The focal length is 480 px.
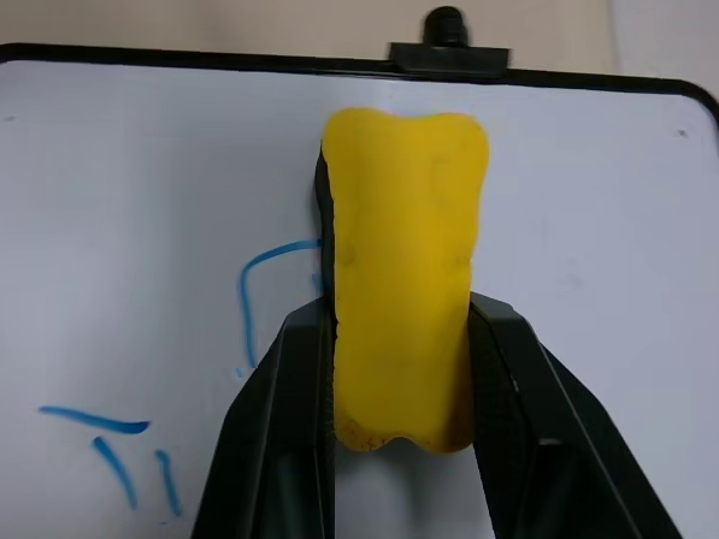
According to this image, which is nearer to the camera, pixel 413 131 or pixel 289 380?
pixel 289 380

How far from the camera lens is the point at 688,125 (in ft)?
0.438

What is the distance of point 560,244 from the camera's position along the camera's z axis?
0.119 m

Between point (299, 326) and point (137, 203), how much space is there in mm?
53

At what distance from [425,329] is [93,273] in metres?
0.073

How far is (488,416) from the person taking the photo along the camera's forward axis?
7.9cm

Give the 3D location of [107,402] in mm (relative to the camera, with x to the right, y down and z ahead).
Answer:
(-53, 28, 98)

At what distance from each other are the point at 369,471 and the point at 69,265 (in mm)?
79

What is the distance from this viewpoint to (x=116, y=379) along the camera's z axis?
99 millimetres

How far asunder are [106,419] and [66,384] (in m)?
0.011

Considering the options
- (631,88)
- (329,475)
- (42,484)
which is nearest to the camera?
(329,475)

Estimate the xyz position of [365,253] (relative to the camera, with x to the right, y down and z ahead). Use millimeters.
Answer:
(1, -3, 89)

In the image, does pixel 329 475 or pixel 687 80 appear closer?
pixel 329 475

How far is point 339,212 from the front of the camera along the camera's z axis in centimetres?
9.2

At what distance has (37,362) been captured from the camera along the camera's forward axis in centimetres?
9.7

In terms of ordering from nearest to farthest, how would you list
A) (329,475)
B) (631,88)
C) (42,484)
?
(329,475) < (42,484) < (631,88)

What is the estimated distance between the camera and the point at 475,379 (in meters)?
0.086

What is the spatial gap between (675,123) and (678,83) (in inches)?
0.51

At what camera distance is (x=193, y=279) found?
0.348 ft

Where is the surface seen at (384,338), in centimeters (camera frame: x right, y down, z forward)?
(0.5, 1.3, 8.6)

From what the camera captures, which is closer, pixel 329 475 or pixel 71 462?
pixel 329 475

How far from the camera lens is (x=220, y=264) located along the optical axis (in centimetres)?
10.8

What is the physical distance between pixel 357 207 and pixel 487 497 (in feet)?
0.185
